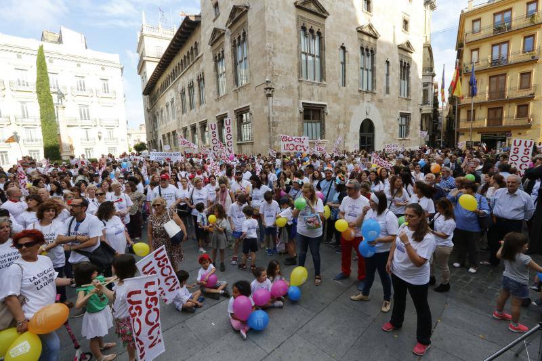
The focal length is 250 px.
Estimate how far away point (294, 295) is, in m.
4.12
